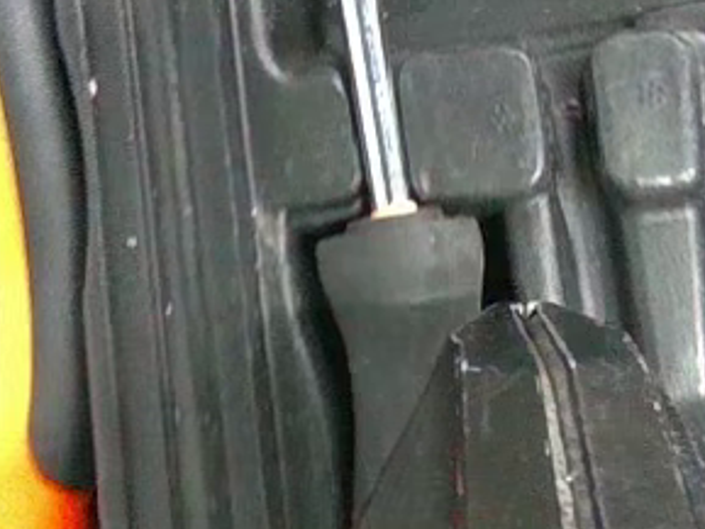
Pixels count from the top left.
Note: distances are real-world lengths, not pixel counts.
A straight line from the spot at pixel [662, 298] to the spot at pixel [369, 45] would be 4.6 centimetres long.
The 3D distance between the spot at pixel [54, 320] and the spot at pixel [445, 427] comes to 6.0 centimetres.
Ranking the spot at pixel [525, 388] and the spot at pixel [369, 45] by depth, the farther comes out as the spot at pixel [369, 45].
